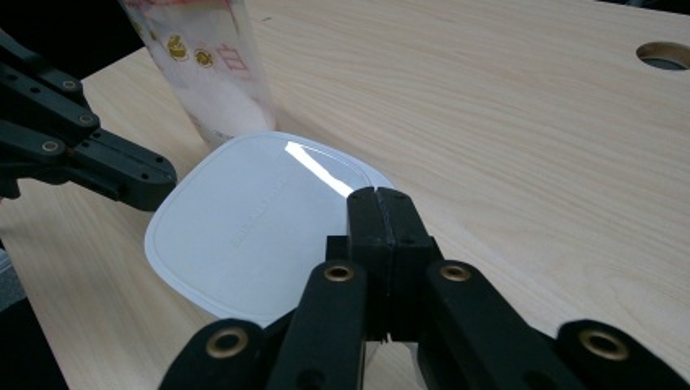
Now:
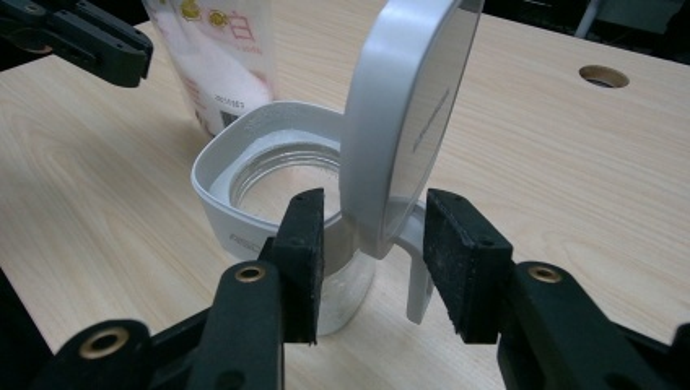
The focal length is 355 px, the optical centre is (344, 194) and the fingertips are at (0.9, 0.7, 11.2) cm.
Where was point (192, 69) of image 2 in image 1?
[192, 105]
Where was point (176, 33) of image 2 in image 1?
[170, 70]
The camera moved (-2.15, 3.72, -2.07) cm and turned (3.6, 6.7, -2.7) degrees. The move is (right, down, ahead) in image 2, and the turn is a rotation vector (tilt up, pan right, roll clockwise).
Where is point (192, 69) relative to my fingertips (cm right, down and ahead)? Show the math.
Same point in image 1: (192, 105)
Lens distortion: small
Without the rotation = (192, 105) rotated by (-3.6, -6.7, 2.7) degrees = (147, 116)
Disparity in y = 116 - 69 = 47 px
Pixels from centre = 116 - 194 = -78 px
Depth = (focal length · move down - pixels from centre · move ahead) / disparity = (355 · 3.72 - (-78) · (-2.07)) / 47 = (1320.6 - 161.46) / 47 = 1159.14 / 47 = 24.7 cm
Right of the camera = (x - centre x) · depth / focal length = (192 - 344) · 24.7 / 355 = -10.6 cm
Down from the camera = (y - centre y) · depth / focal length = (69 - 194) · 24.7 / 355 = -8.7 cm
Offset = (right, down, depth) - fingertips = (-10.6, -8.7, 24.7) - (0.9, 0.7, 11.2) = (-11.5, -9.4, 13.5) cm
Is that point where the fingertips would close? no
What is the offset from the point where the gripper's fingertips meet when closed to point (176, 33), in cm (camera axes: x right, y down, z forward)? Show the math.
Same point in image 1: (170, 70)
Lens distortion: small
Without the rotation = (170, 70) rotated by (-3.6, -6.7, 2.7) degrees = (126, 78)
Disparity in x = 126 - 176 = -50 px
Pixels from centre = 126 - 344 = -218 px
Depth = (focal length · move right - pixels from centre · move ahead) / disparity = (355 · (-2.15) - (-218) · (-2.07)) / (-50) = (-763.25 - 451.26) / (-50) = -1214.51 / (-50) = 24.3 cm
Right of the camera ≈ -11.6 cm
Down from the camera ≈ -11.1 cm
Offset = (right, down, depth) - fingertips = (-11.6, -11.1, 24.3) - (0.9, 0.7, 11.2) = (-12.5, -11.8, 13.1) cm
Is that point where the fingertips would close? no
